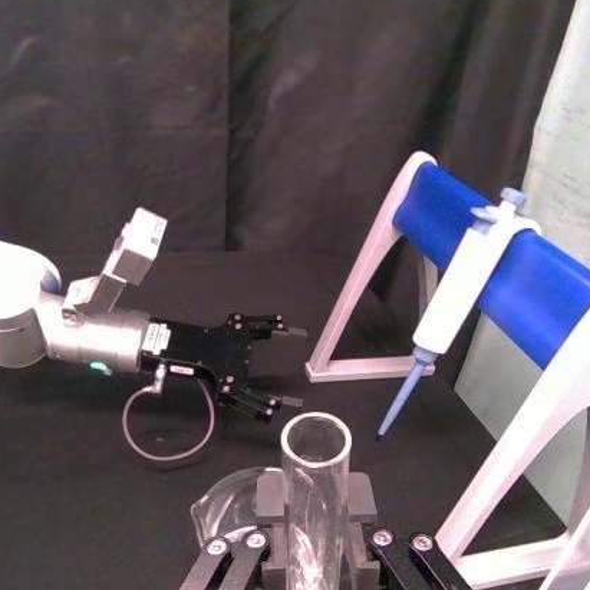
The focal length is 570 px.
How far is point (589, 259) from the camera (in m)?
0.829
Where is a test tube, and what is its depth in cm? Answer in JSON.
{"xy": [315, 437], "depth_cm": 14.3}
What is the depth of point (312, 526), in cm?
14.0
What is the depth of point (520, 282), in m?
0.411
